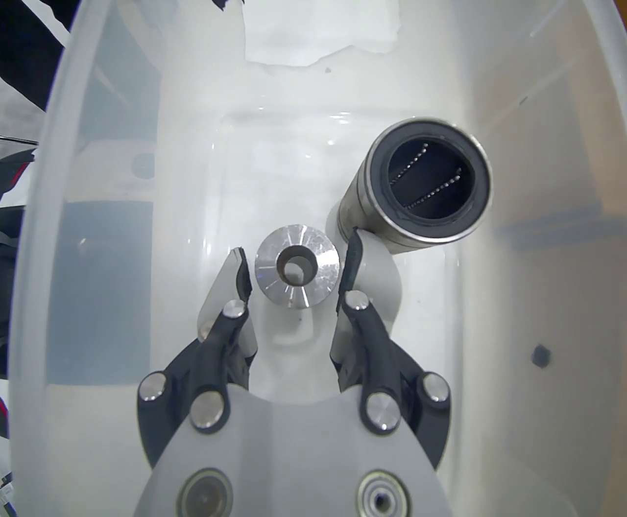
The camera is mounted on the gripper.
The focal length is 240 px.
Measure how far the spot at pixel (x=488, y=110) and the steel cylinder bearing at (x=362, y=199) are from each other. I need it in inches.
4.5 inches.

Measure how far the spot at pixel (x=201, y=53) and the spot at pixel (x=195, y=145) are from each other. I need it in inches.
3.0 inches.

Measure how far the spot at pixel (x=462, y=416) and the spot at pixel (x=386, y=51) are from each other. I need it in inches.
10.4 inches.

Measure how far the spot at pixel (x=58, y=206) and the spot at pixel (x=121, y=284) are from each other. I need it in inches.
4.4 inches.

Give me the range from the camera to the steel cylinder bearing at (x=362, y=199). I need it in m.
0.095 meters.

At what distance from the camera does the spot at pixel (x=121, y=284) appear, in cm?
15.4 centimeters.

